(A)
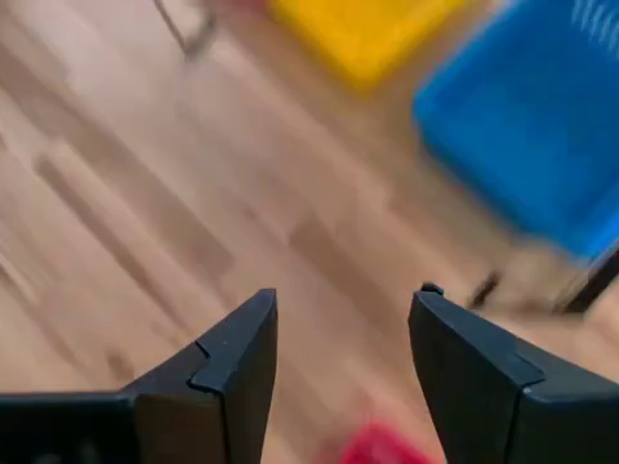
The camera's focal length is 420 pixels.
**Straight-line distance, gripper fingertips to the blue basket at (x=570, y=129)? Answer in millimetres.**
378

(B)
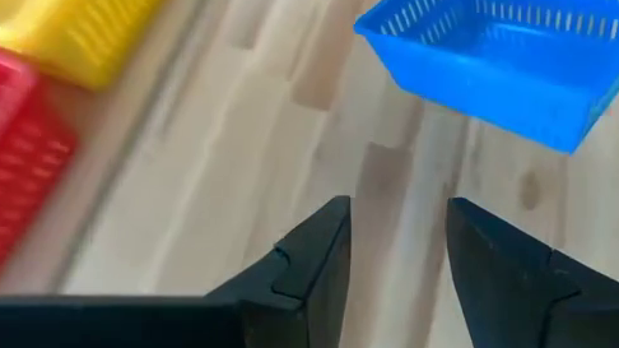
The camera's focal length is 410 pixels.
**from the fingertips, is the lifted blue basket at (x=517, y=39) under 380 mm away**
Yes.

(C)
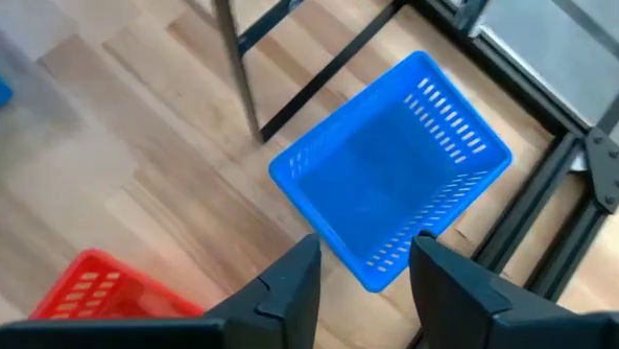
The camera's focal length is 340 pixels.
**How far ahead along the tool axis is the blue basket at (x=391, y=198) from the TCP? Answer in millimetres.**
186

